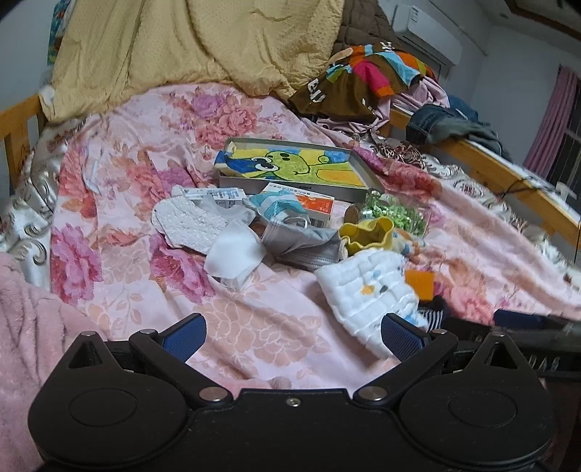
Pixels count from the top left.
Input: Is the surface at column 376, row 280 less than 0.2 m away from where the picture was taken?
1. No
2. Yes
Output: 1.
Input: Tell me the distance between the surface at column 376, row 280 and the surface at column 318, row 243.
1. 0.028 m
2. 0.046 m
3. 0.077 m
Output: 3.
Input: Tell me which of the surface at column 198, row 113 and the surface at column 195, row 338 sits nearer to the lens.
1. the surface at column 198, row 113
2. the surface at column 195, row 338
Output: 2.
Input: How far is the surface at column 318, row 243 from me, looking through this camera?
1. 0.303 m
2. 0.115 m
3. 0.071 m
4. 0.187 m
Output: 1.
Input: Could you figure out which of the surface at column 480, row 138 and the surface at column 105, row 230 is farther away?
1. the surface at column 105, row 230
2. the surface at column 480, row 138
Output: 2.
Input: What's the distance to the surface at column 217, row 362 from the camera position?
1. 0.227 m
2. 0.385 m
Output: 1.
